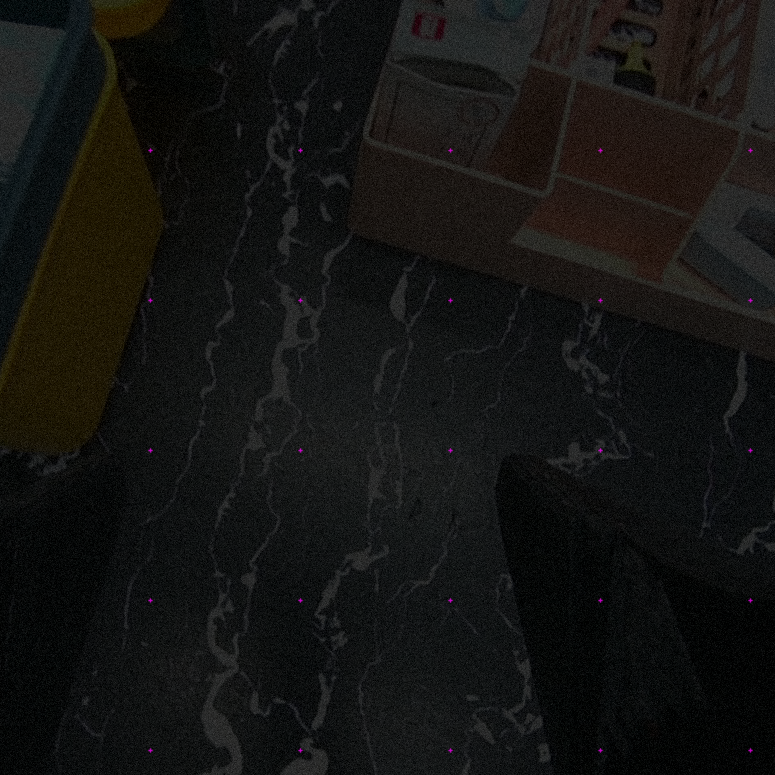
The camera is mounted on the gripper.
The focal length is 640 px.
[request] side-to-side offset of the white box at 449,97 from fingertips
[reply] right 5.2 centimetres
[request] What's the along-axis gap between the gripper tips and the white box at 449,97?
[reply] ~16.7 centimetres
